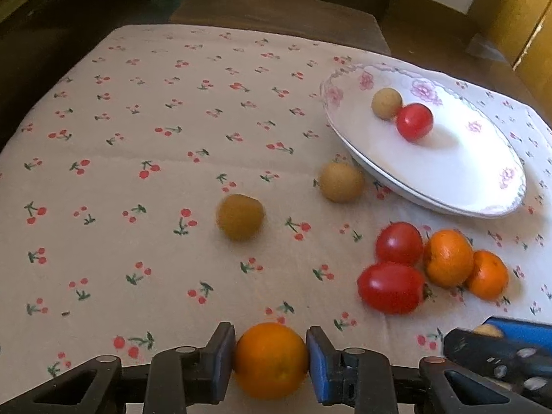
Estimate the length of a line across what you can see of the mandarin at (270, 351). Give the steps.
Actual span ≈ 3.1 cm
Endpoints: (270, 322), (270, 400)
Span in the image = 400 - 322 = 78 px
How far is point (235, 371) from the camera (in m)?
0.14
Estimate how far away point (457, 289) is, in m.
0.21
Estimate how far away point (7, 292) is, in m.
0.15
